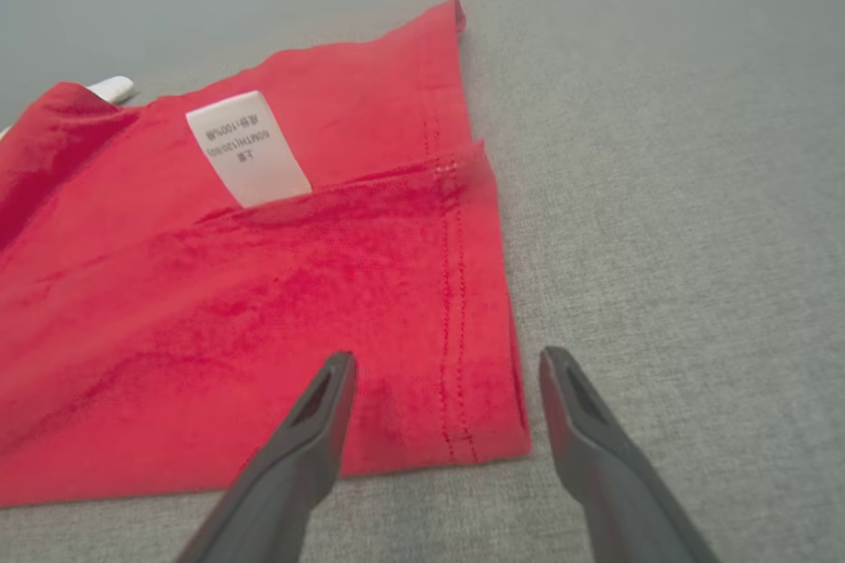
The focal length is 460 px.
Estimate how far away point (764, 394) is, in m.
0.108
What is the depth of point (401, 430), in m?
0.118
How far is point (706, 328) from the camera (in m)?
0.119
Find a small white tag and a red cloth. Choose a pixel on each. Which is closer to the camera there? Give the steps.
Small white tag: at (234, 127), depth ≈ 13.2 cm
Red cloth: at (119, 316), depth ≈ 15.6 cm
Compare the depths: 13.2 < 15.6
Closer to the camera: small white tag
